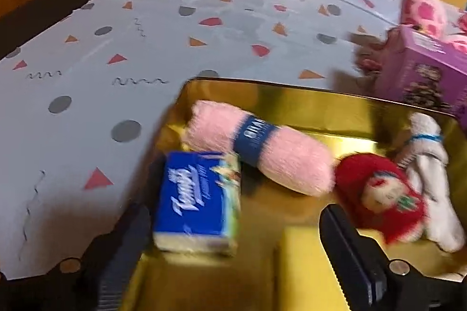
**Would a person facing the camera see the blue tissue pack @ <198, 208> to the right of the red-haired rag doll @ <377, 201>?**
yes

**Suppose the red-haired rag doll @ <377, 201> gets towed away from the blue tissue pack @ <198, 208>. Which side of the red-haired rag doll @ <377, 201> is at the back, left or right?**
left

